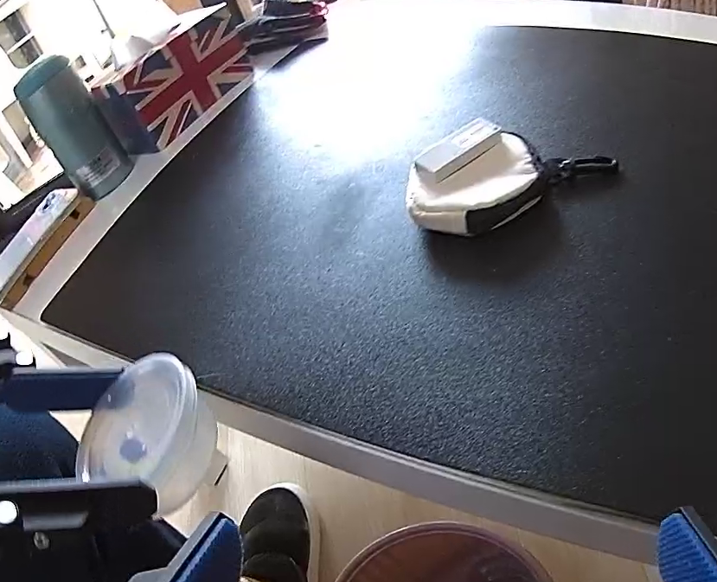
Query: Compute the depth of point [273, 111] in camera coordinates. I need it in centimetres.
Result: 48.7 centimeters
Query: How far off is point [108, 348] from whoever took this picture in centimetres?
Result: 33.0 centimeters
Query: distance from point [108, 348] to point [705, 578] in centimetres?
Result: 34.9 centimeters
